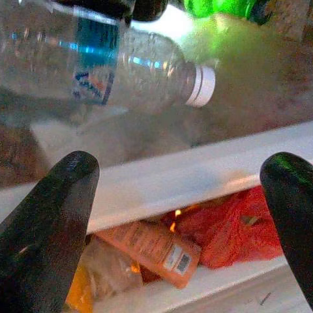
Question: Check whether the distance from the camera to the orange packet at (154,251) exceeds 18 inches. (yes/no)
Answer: no

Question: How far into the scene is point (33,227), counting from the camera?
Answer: about 2.4 inches

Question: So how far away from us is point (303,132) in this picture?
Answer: about 6.7 inches

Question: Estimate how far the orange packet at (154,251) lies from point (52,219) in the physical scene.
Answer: about 9.8 inches

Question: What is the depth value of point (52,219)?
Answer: about 2.5 inches

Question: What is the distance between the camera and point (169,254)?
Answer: about 11.7 inches

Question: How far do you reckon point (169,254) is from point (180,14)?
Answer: about 13.6 inches

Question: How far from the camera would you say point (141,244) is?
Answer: about 11.7 inches

